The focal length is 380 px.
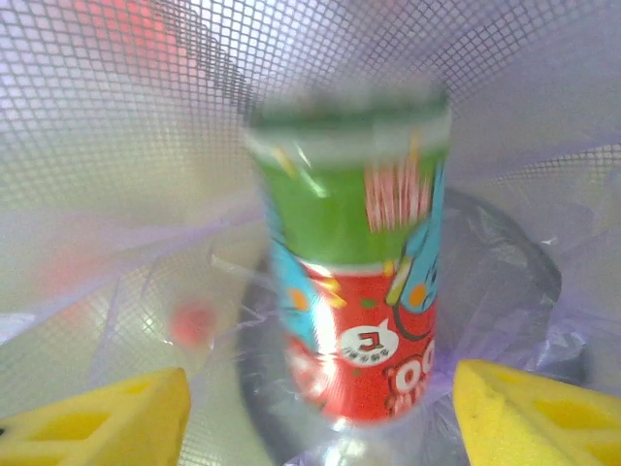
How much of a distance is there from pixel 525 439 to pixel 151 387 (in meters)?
0.07

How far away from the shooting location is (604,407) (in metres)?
0.07

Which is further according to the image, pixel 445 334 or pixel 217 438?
pixel 217 438

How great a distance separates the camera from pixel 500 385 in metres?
0.07

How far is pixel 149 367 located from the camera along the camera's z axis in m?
0.30

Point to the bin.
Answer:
(146,116)

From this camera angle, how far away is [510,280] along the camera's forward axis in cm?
23.3

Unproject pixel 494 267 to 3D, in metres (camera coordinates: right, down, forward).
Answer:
(0.114, 0.021, 0.237)

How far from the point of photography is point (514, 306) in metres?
0.23

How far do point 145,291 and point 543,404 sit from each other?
0.31m

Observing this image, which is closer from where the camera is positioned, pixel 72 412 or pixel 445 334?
pixel 72 412

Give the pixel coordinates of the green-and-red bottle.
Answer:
[354,262]

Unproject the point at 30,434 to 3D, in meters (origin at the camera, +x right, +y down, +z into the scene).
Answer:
(-0.048, 0.034, 0.063)

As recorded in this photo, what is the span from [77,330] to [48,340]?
3.3 centimetres

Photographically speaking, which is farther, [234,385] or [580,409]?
[234,385]

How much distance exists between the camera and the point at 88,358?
31.9 cm

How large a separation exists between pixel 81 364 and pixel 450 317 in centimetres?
30.1

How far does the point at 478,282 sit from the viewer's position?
0.778 ft

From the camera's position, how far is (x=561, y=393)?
71 mm
